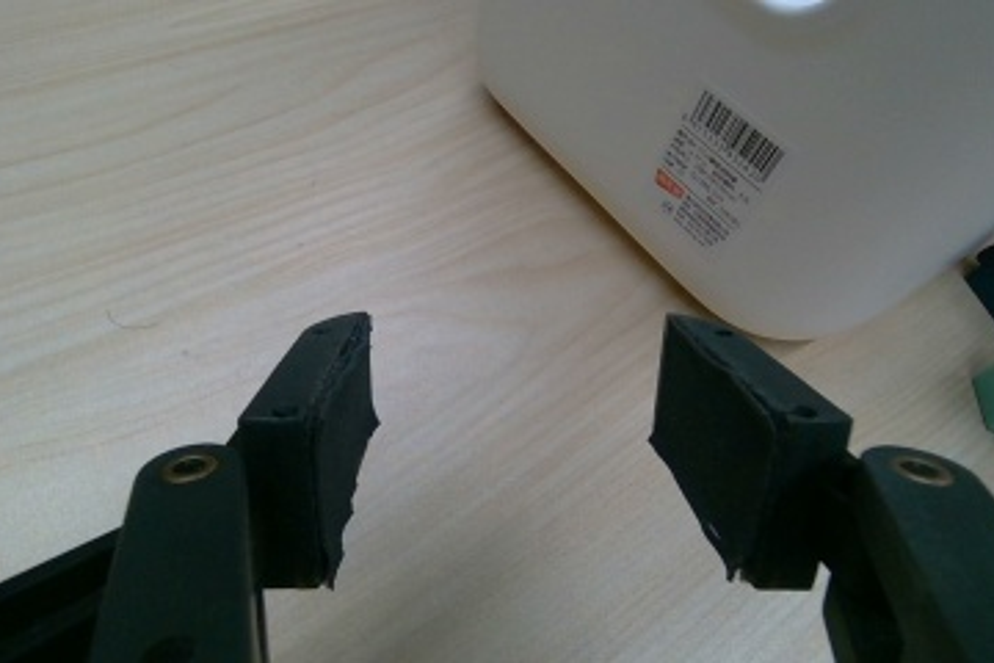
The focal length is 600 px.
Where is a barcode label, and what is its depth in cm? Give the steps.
Pixel: (741, 139)
Edges: (699, 103), (775, 167)
Apparent size = √((775 − 699)² + (167 − 103)²) = 99 px
Real size ≈ 2.3 cm
Distance from the camera = focal length × real size / apparent size = 600 × 2.3 / 99 = 13.9 cm
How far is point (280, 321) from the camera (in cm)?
16.8
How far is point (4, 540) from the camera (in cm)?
13.1
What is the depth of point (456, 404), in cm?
16.0
